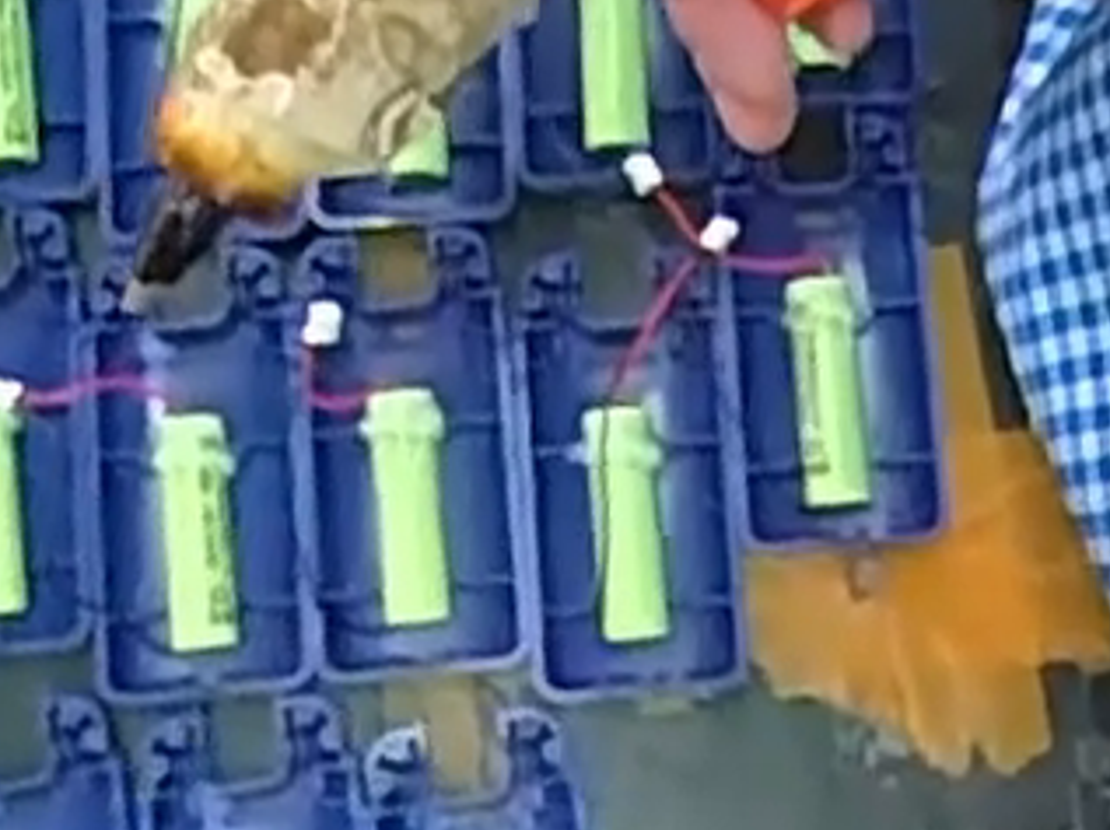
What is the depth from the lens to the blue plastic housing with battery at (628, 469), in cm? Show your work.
Opposite edges: (613, 249), (644, 696)
Real size across the view ~ 9.3 cm
Size in the image = sqrt((644 - 613)**2 + (696 - 249)**2) = 448 px
Focal length ~ 2270 px
Distance from the camera = focal length * real size / size in the image = 2270 * 9.3 / 448 = 47.1 cm
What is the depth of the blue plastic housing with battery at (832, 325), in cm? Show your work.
Opposite edges: (812, 108), (849, 547)
Real size across the view ~ 9.4 cm
Size in the image = sqrt((849 - 812)**2 + (547 - 108)**2) = 441 px
Distance from the camera = focal length * real size / size in the image = 2270 * 9.4 / 441 = 48.4 cm
